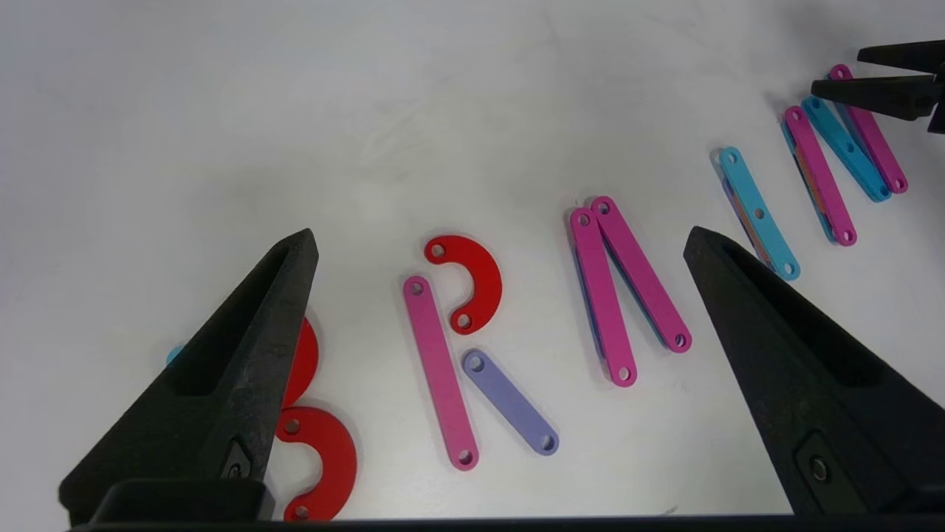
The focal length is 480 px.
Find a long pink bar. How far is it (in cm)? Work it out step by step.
Position in the image: (585, 230)
Edges: (579, 209), (625, 386)
Apparent size = √((625 − 579)² + (386 − 209)²) = 183 px
True size ≈ 12.9 cm
Depth = focal length × true size / apparent size = 480 × 12.9 / 183 = 33.8 cm
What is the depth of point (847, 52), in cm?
45.5
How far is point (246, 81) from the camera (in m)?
0.32
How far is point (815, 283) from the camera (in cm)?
39.8
